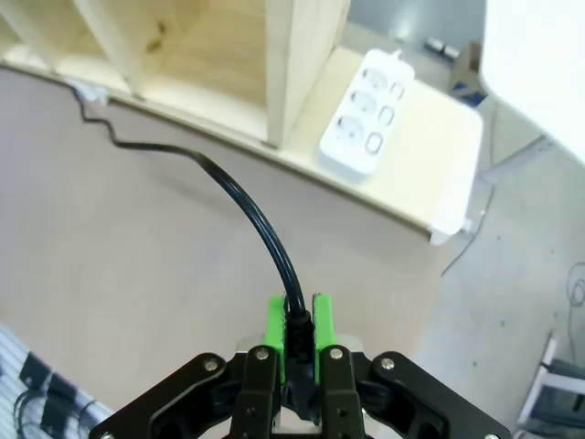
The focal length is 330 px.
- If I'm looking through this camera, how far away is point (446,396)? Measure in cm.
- Approximately 8 cm.
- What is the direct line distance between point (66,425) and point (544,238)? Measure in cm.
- Approximately 204 cm.
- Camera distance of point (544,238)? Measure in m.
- Approximately 1.40 m.
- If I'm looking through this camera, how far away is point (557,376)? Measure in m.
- Approximately 1.12 m.
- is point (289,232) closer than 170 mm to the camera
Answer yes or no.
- No.
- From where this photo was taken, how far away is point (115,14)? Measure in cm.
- Approximately 25 cm.
